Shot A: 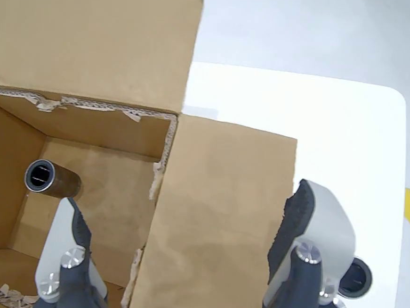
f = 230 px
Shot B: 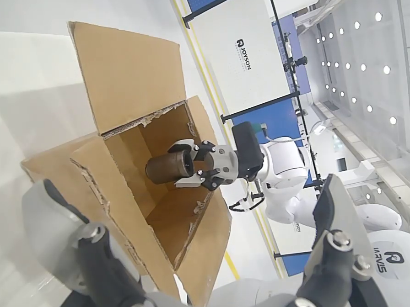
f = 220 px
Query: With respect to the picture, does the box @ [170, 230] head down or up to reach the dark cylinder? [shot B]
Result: up
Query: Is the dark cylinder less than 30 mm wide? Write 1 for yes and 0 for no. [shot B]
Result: 0
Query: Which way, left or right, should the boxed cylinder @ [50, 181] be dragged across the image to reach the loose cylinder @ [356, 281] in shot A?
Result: right
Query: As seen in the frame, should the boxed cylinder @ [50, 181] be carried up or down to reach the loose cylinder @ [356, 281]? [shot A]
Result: down
